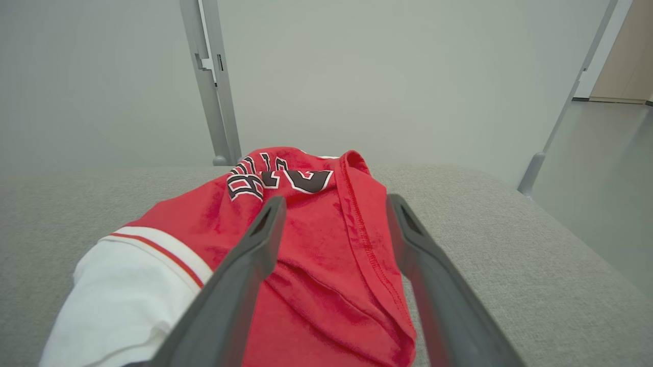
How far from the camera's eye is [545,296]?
0.683 feet

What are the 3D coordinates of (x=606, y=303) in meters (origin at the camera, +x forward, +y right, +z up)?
(0.203, 0.241, -0.105)

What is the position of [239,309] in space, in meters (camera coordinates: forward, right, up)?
(0.063, -0.022, -0.033)

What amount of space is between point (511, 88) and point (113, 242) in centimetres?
86.7

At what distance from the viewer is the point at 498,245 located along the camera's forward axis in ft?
0.85

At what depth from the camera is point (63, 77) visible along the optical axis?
22.71 inches

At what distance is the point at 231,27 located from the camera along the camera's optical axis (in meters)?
0.55

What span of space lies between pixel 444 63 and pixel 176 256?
0.69 m

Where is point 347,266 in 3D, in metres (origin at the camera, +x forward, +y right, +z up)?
(0.208, 0.017, -0.071)

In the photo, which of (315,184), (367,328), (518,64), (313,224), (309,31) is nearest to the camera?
(367,328)

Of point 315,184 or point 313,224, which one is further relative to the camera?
point 315,184

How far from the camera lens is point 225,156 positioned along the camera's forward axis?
2.349 feet

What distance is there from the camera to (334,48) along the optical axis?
585mm

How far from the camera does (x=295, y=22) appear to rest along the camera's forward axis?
1.813 feet

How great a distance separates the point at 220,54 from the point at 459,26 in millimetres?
559

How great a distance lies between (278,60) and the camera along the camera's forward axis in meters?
0.59

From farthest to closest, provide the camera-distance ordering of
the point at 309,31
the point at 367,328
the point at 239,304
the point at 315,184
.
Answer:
the point at 309,31
the point at 315,184
the point at 367,328
the point at 239,304

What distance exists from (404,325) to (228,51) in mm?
629

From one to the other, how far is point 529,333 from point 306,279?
17.1cm

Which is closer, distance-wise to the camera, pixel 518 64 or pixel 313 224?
pixel 313 224

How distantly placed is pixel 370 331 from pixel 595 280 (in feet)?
0.75

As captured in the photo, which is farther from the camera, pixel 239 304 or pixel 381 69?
pixel 381 69

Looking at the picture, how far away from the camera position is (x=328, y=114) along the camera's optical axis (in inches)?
26.08
